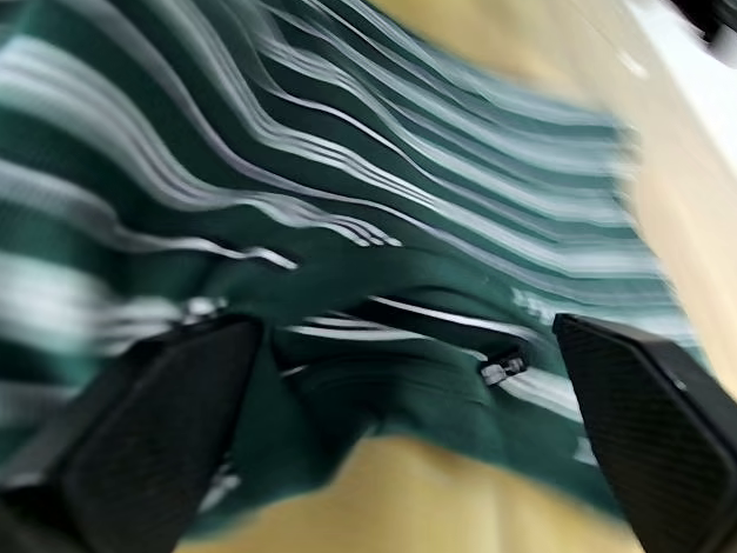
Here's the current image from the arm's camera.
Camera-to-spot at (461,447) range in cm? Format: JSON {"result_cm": 12.2}
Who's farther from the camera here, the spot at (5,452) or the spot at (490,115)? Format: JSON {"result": "spot at (490,115)"}
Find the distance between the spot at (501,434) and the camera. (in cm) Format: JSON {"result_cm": 12.8}
